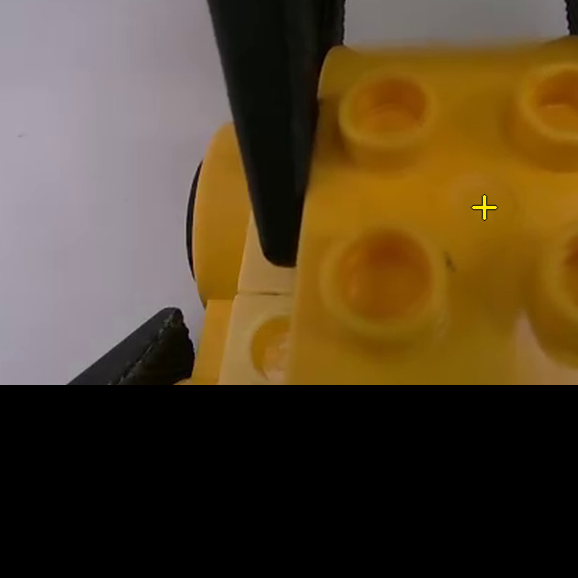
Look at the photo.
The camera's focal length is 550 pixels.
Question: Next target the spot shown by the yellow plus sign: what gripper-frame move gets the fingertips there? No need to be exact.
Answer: 0.01 meters to the right, 0.04 meters up, 0.02 meters back

